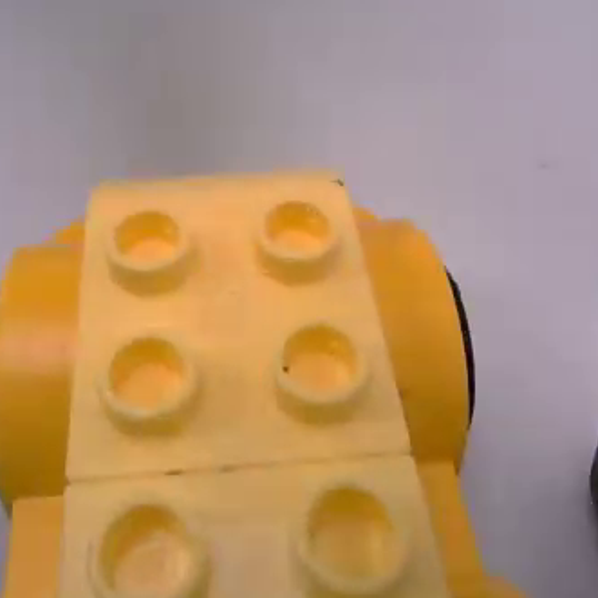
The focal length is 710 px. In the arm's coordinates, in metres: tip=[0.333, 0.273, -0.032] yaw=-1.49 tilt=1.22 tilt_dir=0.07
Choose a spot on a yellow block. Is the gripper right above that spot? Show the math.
Yellow block: at (233, 349)
Going straight down, the gripper lands at: (251, 454)
Gap right in the picture ≈ -0.003 m
Gap up in the picture ≈ -0.002 m
Picture right, in the arm's axes = (cos(yaw), sin(yaw)) = (cos(-1.49), sin(-1.49)) = (0.081, -0.997)
Picture up, in the arm's axes = (-sin(yaw), cos(yaw)) = (0.997, 0.081)
Move = gap right × picture right + gap up × picture up = -0.003 × (0.081, -0.997) + (-0.002) × (0.997, 0.081) = (-0.002, 0.003) m
New position = tip + move = (0.333, 0.273) + (-0.002, 0.003) = (0.331, 0.276) m
Distance to move = √((-0.002)² + 0.003²) = 0.004 m
Lined up (within 0.02 m)? 0.004 < 0.02, so yes
